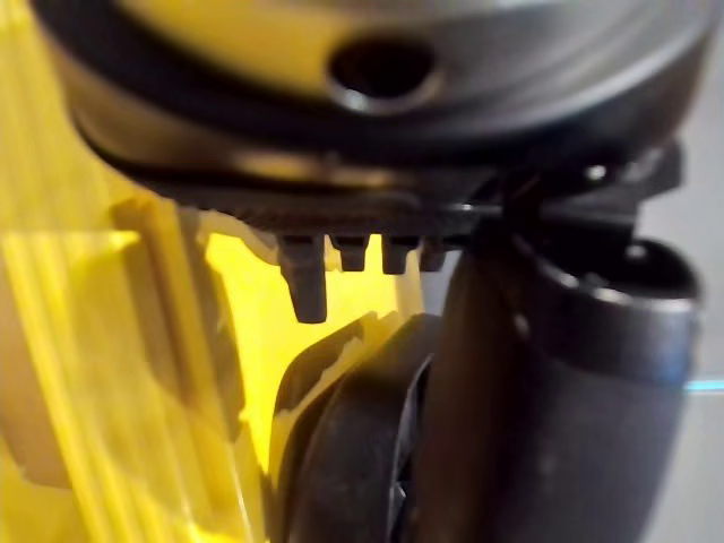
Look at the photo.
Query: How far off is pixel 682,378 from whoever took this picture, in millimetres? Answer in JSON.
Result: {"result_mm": 40}
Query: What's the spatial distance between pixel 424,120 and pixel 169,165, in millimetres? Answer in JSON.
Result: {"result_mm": 41}
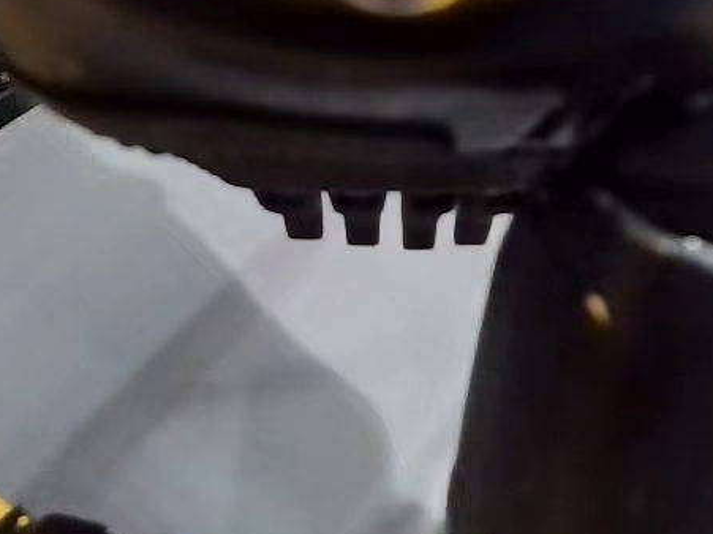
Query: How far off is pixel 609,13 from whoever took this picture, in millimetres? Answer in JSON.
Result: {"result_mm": 45}
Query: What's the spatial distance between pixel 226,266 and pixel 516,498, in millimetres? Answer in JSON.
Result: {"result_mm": 794}
